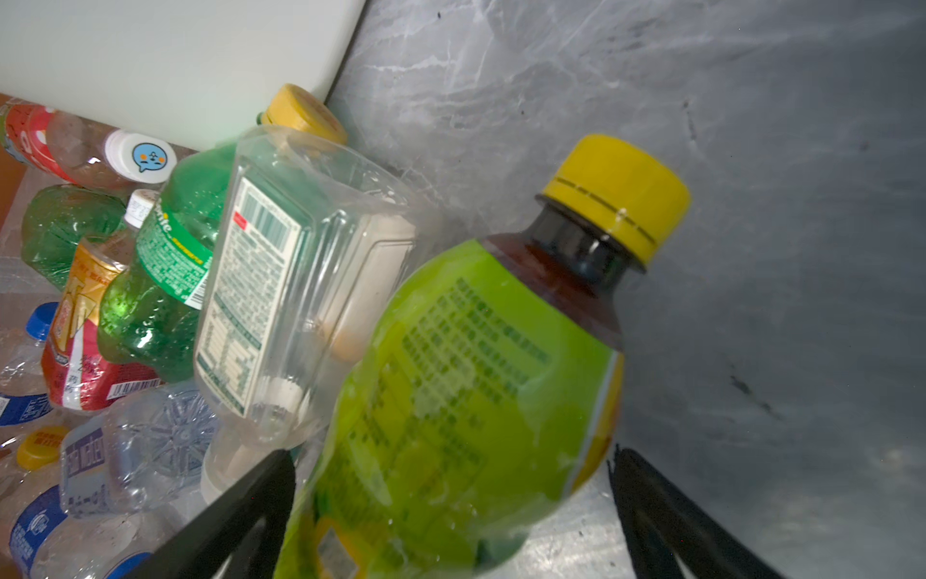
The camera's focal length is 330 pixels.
Sweeping your gaze from the left side of the picture, which of the yellow cap @ (612, 184) or the green bottle @ (152, 300) would you notice earlier?
The green bottle

If the image is revealed gradually from the bottom up, which of the green bottle @ (152, 300) or the yellow cap @ (612, 184) appears first?
The green bottle

In a swap of the green bottle @ (152, 300) and the yellow-capped bottle @ (474, 423), is the green bottle @ (152, 300)'s trip across the image toward the right or left?
Right

If this scene were split into depth-ordered layers for compositing, would the layer for the green bottle @ (152, 300) sit below the layer for the yellow cap @ (612, 184)?
Yes

Which half of the photo should I crop off to remove the yellow cap @ (612, 184), right or left?
Right

Would the green bottle @ (152, 300) need a longer hook than the yellow cap @ (612, 184) to pull it in to the camera?
Yes

